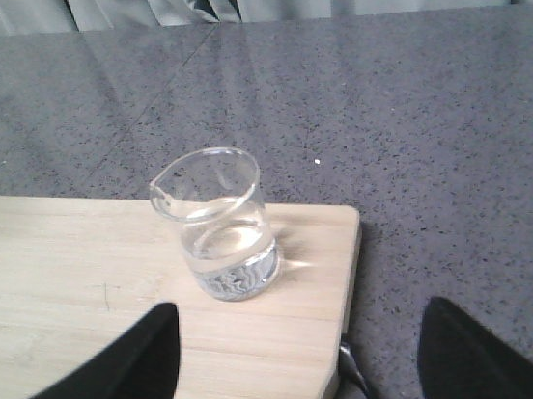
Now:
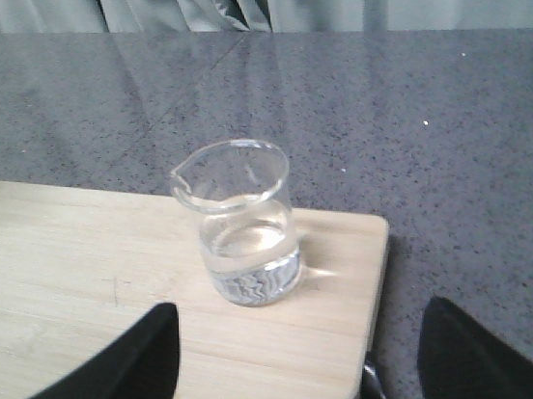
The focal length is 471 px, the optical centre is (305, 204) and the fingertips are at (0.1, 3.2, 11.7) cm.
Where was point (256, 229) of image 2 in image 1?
[234, 228]
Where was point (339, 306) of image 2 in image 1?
[316, 295]
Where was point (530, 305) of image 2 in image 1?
[490, 279]
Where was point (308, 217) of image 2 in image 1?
[284, 211]
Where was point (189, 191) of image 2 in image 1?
[168, 200]
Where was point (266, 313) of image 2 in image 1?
[247, 306]
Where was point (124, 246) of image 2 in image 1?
[111, 252]
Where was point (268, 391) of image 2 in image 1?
[253, 378]
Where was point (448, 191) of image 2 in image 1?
[415, 176]
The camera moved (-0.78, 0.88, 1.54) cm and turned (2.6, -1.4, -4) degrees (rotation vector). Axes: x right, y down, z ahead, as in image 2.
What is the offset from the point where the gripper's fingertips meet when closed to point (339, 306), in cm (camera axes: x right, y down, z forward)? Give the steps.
In image 1: (316, 295)
Lens distortion: small
Corrected for the turn = (316, 295) rotated by (-2.6, 1.4, 4) degrees = (320, 318)
Disparity in x = 320 − 339 = -19 px
Pixels from centre = 320 − 305 = 15 px
Depth = (focal length × move right − pixels from centre × move ahead) / disparity = (471 × (-0.78) − 15 × 1.54) / (-19) = (-367.38 − 23.1) / (-19) = -390.48 / (-19) = 20.6 cm
Right of the camera = (x − centre x) × depth / focal length = (339 − 305) × 20.6 / 471 = 1.5 cm
Down from the camera = (y − centre y) × depth / focal length = (306 − 204) × 20.6 / 471 = 4.5 cm
Offset = (right, down, depth) − fingertips = (1.5, 4.5, 20.6) − (0.1, 3.2, 11.7) = (1.4, 1.3, 8.9) cm
Would the fingertips close on that exact spot? no
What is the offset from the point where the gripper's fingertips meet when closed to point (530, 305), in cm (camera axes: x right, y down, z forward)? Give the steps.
In image 1: (490, 279)
Lens distortion: small
Corrected for the turn = (490, 279) rotated by (-2.6, 1.4, 4) degrees = (499, 315)
Disparity in x = 499 − 530 = -31 px
Pixels from centre = 499 − 305 = 194 px
Depth = (focal length × move right − pixels from centre × move ahead) / disparity = (471 × (-0.78) − 194 × 1.54) / (-31) = (-367.38 − 298.76) / (-31) = -666.14 / (-31) = 21.5 cm
Right of the camera ≈ 10.1 cm
Down from the camera ≈ 4.6 cm
Offset = (right, down, depth) − fingertips = (10.1, 4.6, 21.5) − (0.1, 3.2, 11.7) = (10.0, 1.4, 9.8) cm
Would the fingertips close on that exact spot? no
